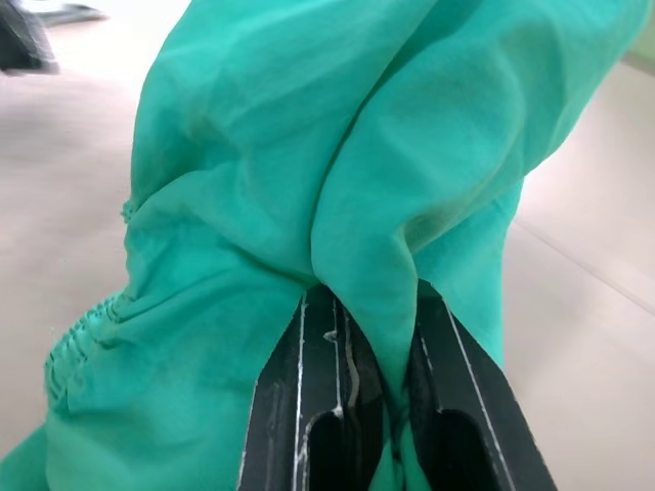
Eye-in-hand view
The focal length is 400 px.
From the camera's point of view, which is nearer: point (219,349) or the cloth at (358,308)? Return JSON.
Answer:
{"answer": "cloth at (358,308)"}
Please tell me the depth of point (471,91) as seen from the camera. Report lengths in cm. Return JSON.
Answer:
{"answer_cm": 6.9}
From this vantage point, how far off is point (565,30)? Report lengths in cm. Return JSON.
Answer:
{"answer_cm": 7.3}
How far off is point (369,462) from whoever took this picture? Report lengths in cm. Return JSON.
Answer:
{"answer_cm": 6.3}
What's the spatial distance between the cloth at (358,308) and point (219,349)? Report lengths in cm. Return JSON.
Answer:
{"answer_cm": 5.0}
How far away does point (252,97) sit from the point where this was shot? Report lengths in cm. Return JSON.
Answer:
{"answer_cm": 8.2}
